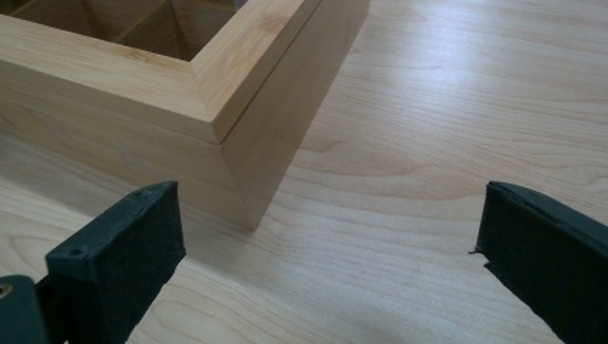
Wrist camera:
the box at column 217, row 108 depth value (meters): 0.109
